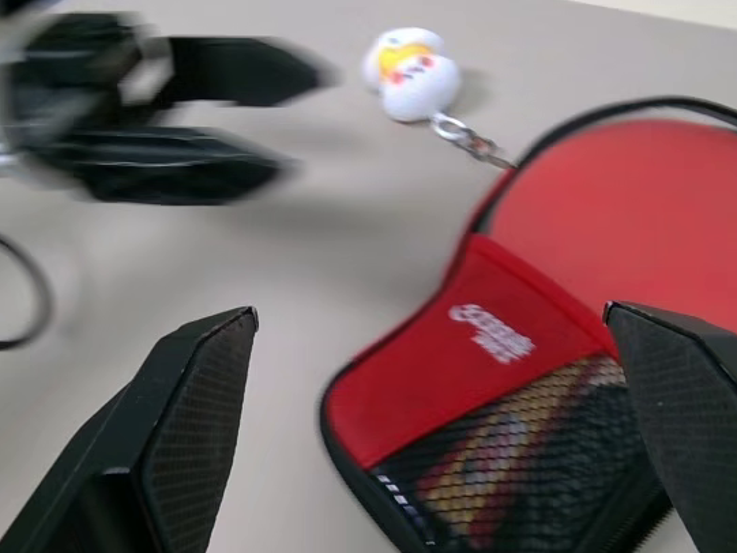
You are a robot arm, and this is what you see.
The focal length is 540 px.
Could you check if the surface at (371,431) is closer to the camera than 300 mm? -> yes
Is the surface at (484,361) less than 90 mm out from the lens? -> no
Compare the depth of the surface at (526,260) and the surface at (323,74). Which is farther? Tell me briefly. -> Probably the surface at (526,260).
